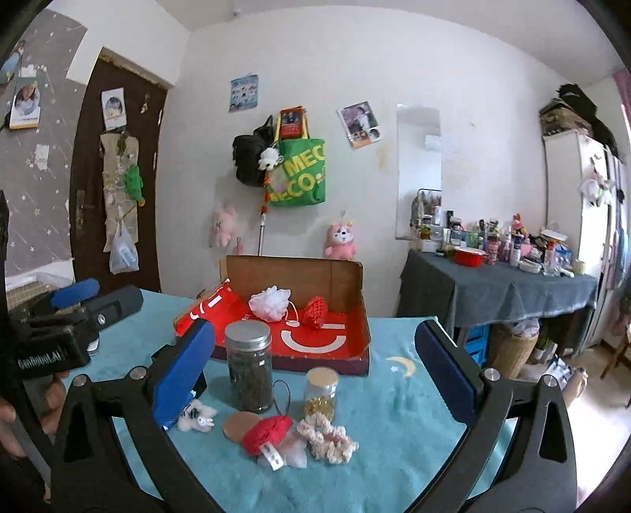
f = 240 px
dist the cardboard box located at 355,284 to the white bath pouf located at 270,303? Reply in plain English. The cardboard box located at 355,284 and the white bath pouf located at 270,303 sit about 212 millimeters from each other.
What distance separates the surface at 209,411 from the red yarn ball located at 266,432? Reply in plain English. From the surface at 209,411 to the red yarn ball located at 266,432 it is 104 millimeters.
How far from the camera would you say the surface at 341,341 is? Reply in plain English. From the lens, the surface at 341,341 is about 479 millimeters away.
